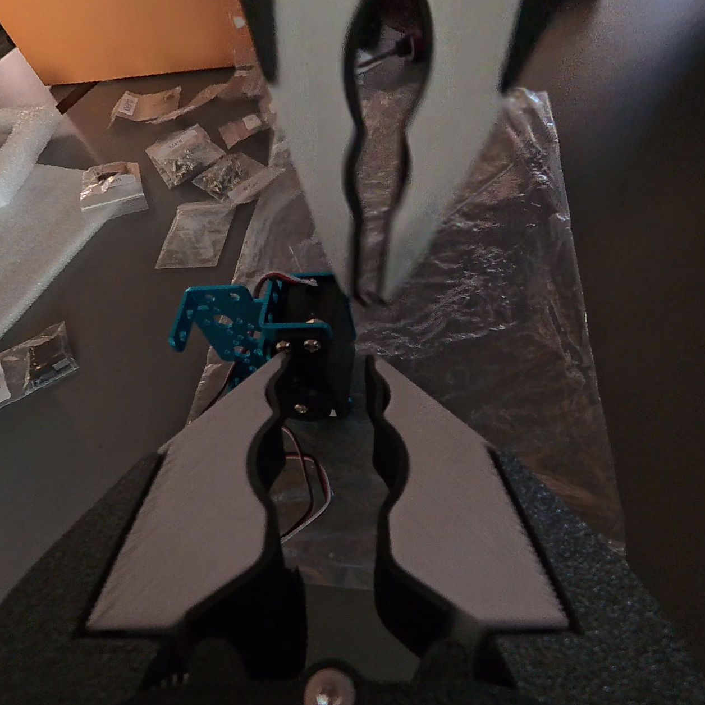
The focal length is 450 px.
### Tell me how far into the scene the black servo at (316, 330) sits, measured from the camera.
0.153 m or so.

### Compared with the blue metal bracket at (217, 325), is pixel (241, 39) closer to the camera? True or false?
False.

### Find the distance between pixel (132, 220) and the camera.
Roughly 0.303 m from the viewpoint.

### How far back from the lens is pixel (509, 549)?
It's 0.071 m away.

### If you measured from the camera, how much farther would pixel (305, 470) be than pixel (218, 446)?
0.088 m, approximately.

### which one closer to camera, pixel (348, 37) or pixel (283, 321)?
Pixel (348, 37) is closer.

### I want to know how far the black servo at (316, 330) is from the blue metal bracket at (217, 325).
Straight line: 0.056 m.

